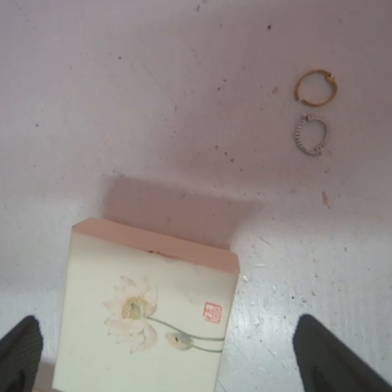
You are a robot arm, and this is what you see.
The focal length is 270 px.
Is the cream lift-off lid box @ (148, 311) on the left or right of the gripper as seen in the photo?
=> Left.
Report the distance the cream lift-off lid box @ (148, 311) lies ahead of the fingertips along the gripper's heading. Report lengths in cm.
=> 3.5 cm.
